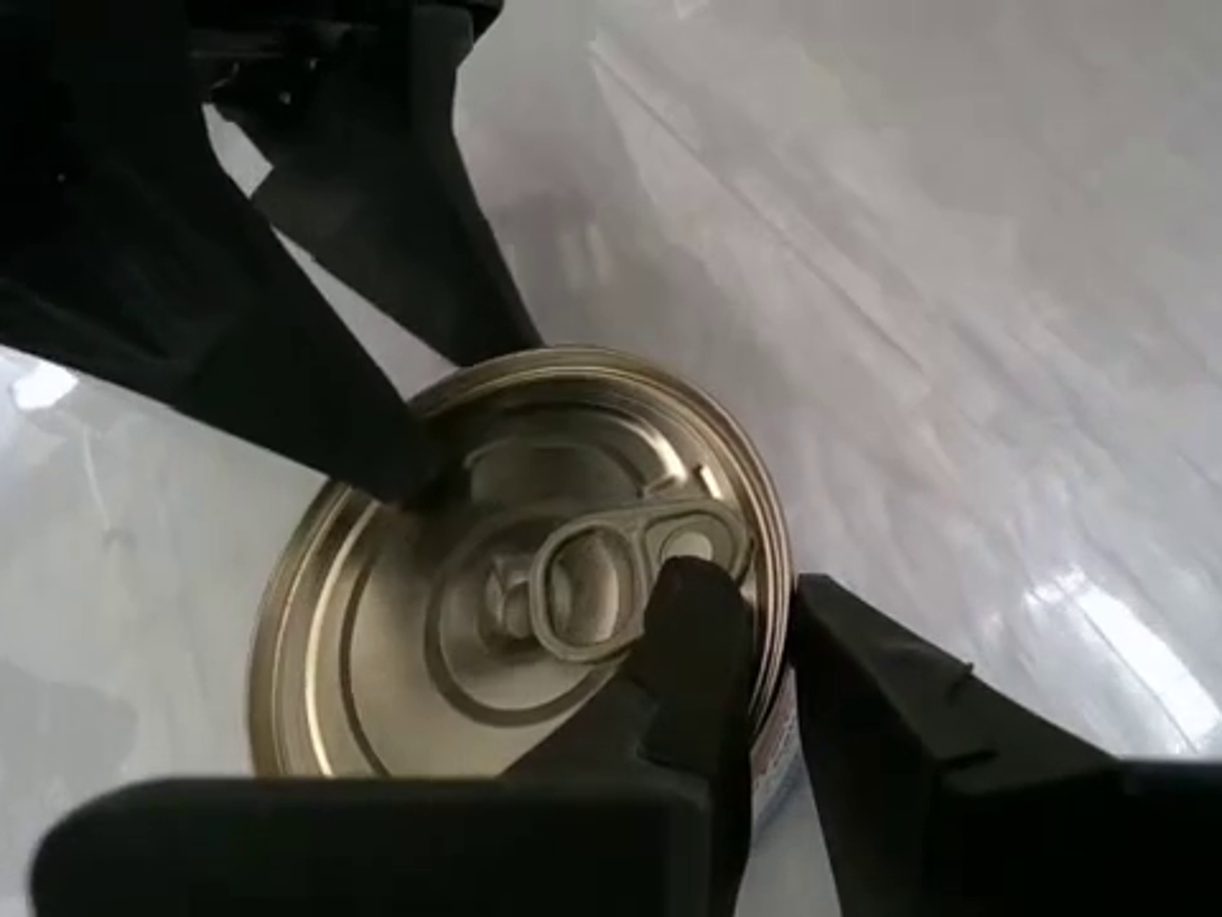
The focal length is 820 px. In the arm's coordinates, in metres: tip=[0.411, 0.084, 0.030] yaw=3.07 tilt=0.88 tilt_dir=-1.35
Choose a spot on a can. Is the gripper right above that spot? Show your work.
Can: pixel (449, 615)
Where the gripper would land: (768, 600)
Gap right in the picture ≈ -0.050 m
Gap up in the picture ≈ 0.002 m
Picture right, in the arm's axes = (cos(yaw), sin(yaw)) = (cos(3.07), sin(3.07)) = (-0.997, 0.072)
Picture up, in the arm's axes = (-sin(yaw), cos(yaw)) = (-0.072, -0.997)
Move = gap right × picture right + gap up × picture up = -0.050 × (-0.997, 0.072) + 0.002 × (-0.072, -0.997) = (0.050, -0.006) m
Goal = tip + move = (0.411, 0.084) + (0.050, -0.006) = (0.461, 0.078) m
Distance to move = √(0.050² + (-0.006)²) = 0.050 m
Lined up (within 0.02 m)? 0.050 ≥ 0.02, so no
